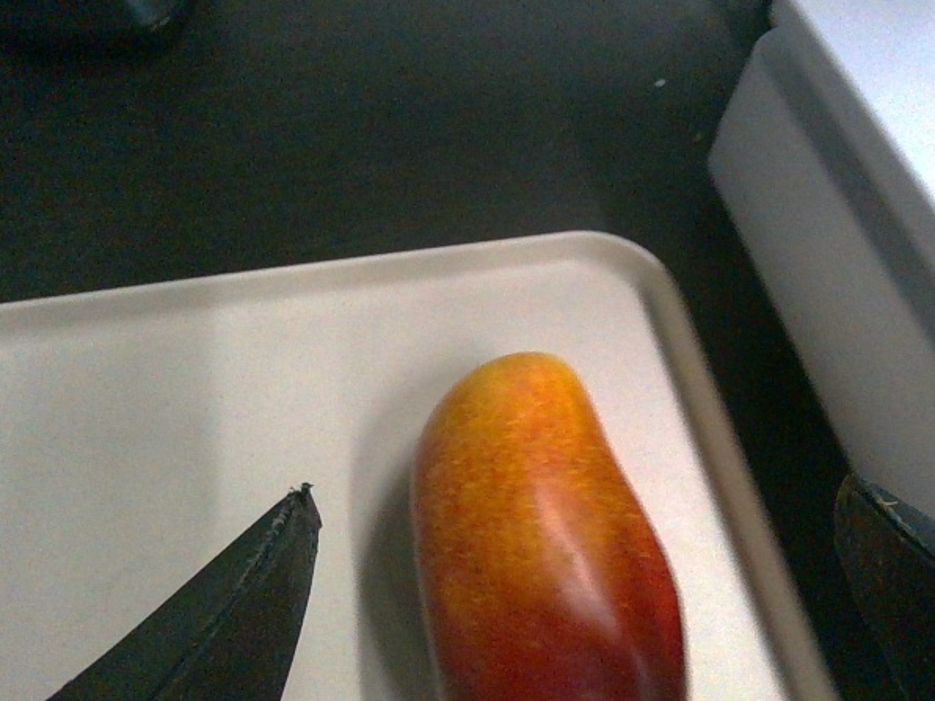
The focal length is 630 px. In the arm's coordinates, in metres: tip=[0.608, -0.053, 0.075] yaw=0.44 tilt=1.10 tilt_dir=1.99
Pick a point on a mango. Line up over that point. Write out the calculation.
Mango: pixel (542, 563)
Spot straight below the gripper: (555, 573)
Error right in the picture ≈ -0.004 m
Error up in the picture ≈ 0.002 m
Picture right, in the arm's axes = (cos(yaw), sin(yaw)) = (cos(0.44), sin(0.44)) = (0.905, 0.426)
Picture up, in the arm's axes = (-sin(yaw), cos(yaw)) = (-0.426, 0.905)
Move = error right × picture right + error up × picture up = -0.004 × (0.905, 0.426) + 0.002 × (-0.426, 0.905) = (-0.004, 0.000) m
New position = tip + move = (0.608, -0.053) + (-0.004, 0.000) = (0.604, -0.053) m
Length of the move = √((-0.004)² + 0.000²) = 0.004 m
Already lined up (within 0.02 m)? 0.004 < 0.02, so yes
